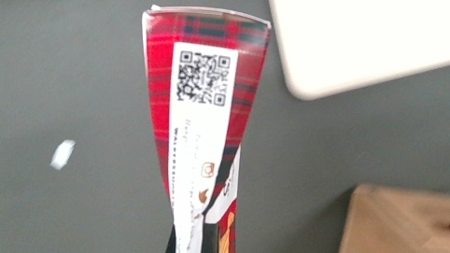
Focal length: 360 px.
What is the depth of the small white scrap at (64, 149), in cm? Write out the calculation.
Physical span ~ 5.0 cm
Edges: (55, 168), (70, 139)
Span in pixels = sqrt((70 - 55)**2 + (168 - 139)**2) = 33 px
Depth = focal length * physical span / span in pixels = 360 * 5.0 / 33 = 54.5 cm
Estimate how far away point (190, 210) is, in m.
0.11
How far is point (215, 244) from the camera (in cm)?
14.1
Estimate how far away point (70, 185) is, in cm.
53.9
